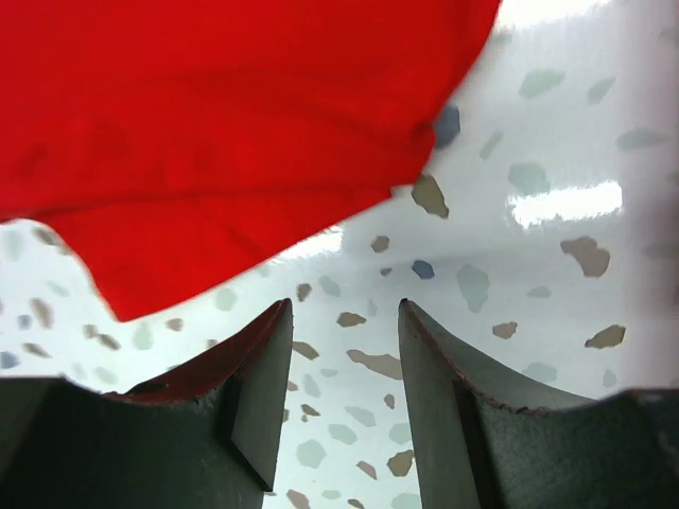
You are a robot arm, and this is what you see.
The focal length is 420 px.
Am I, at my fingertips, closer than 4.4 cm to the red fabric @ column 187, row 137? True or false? false
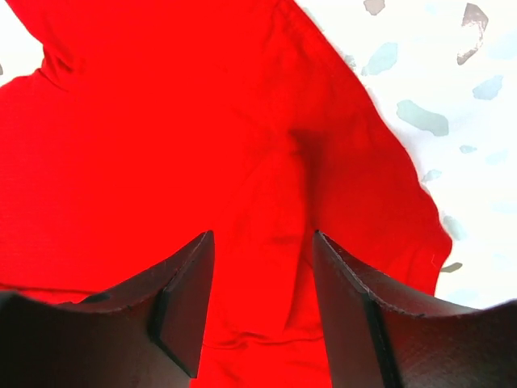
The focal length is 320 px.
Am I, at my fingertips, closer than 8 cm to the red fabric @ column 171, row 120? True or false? false
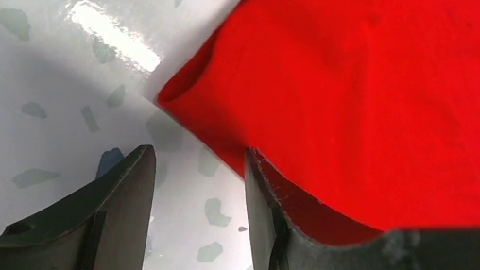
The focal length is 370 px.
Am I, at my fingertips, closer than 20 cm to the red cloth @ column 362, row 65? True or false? true
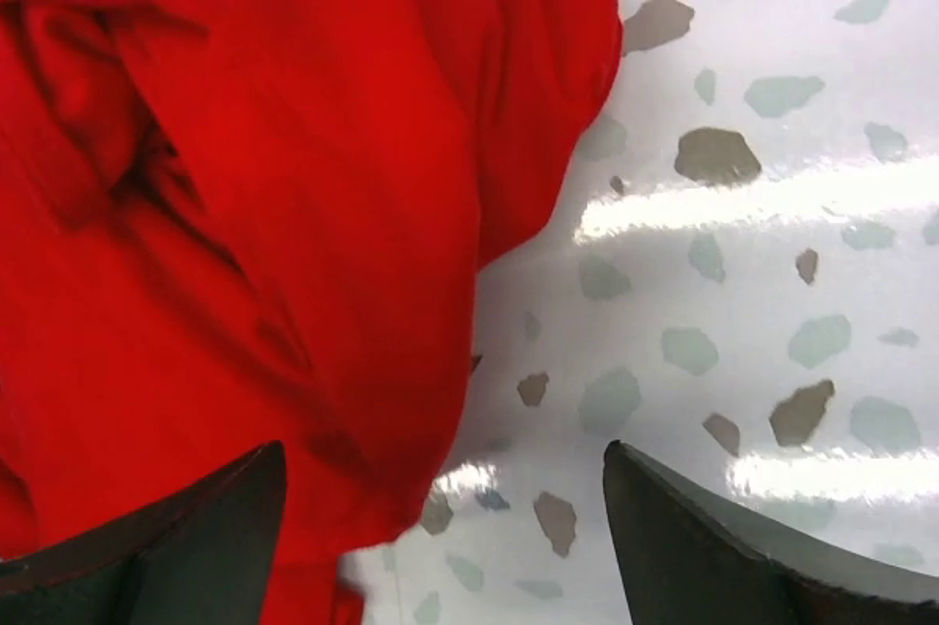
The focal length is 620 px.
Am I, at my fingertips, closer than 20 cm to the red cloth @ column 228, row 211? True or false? true
